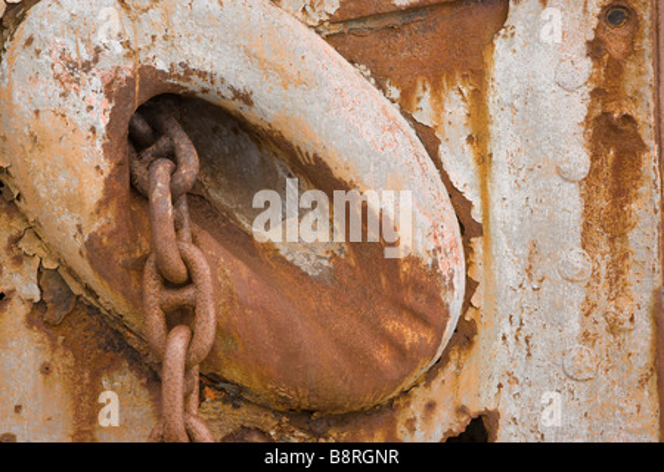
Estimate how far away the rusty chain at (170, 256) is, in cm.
163.7
